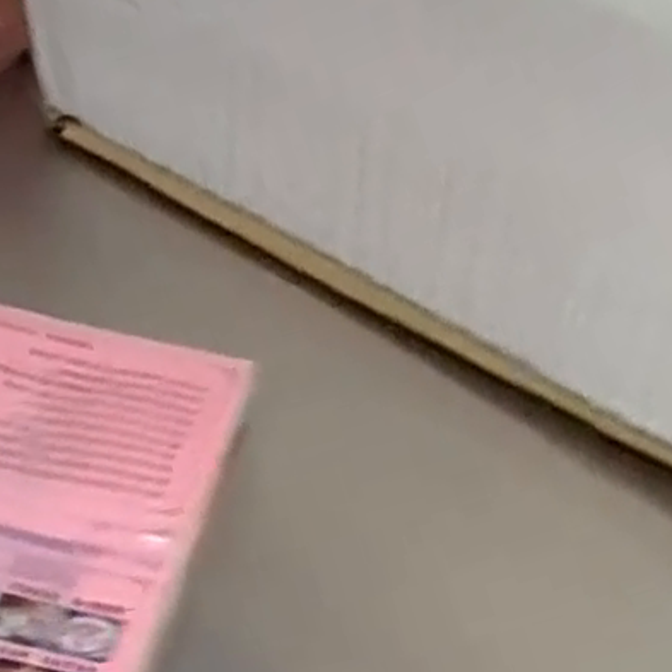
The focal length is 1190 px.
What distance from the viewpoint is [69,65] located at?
475mm

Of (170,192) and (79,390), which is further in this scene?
(170,192)

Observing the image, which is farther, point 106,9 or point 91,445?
point 106,9

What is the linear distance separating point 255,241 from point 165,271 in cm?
6.8

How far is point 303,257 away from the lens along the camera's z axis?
0.462m

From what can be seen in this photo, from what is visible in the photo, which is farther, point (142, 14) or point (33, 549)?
point (142, 14)

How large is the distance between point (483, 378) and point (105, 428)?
0.454 feet

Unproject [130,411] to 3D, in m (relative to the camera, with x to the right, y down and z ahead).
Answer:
(-0.070, 0.025, 0.399)

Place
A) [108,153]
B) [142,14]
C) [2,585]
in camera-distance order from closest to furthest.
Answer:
[2,585], [142,14], [108,153]

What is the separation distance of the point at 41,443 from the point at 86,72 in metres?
0.165

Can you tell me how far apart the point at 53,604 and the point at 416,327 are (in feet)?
0.564

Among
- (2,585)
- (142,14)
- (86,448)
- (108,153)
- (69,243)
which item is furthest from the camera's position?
(69,243)

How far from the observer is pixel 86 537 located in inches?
14.35

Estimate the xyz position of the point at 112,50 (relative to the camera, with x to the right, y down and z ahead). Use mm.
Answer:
(-87, -111, 463)

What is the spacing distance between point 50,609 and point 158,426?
2.97 inches

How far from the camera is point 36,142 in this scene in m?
0.525

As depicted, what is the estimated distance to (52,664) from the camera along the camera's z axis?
33.0 centimetres

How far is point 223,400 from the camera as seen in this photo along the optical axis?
15.90 inches

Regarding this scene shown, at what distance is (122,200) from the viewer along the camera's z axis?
0.515 metres

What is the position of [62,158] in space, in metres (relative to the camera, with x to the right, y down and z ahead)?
(-0.122, -0.079, 0.525)

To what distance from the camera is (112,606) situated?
1.136 feet

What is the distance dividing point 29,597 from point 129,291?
235mm

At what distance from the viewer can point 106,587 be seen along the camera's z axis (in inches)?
13.82
